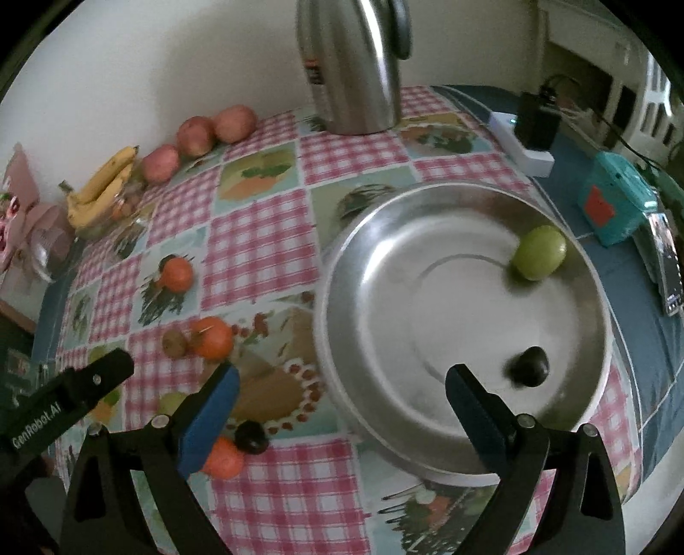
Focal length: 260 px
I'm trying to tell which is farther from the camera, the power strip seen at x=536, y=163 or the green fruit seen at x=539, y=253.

the power strip

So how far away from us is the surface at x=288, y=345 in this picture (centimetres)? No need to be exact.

~20 centimetres

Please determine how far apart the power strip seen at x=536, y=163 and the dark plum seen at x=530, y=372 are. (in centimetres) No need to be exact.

~24 centimetres

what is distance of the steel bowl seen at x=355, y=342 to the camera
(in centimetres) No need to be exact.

~18 centimetres

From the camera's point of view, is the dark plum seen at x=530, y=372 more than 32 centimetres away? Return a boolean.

false

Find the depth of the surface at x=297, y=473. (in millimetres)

~154 millimetres

